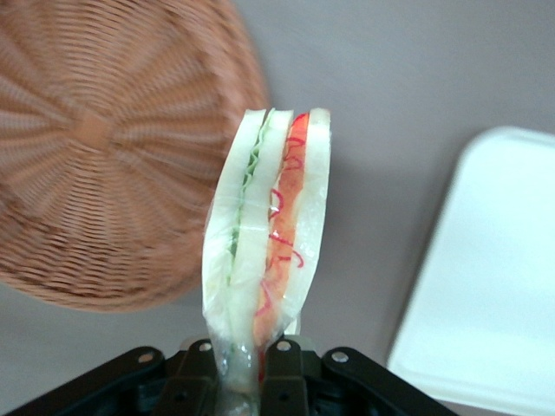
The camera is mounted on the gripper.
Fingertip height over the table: 5.8 in
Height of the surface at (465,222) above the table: 0.0 in
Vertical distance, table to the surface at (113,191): 0.6 in
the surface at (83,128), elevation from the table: 0.6 in
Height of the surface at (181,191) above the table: 0.6 in
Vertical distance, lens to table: 11.3 in
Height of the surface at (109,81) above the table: 0.7 in
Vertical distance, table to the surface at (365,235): 0.0 in
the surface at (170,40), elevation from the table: 0.6 in
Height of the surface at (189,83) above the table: 0.7 in
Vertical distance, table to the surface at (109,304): 2.2 in
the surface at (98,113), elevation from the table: 0.7 in
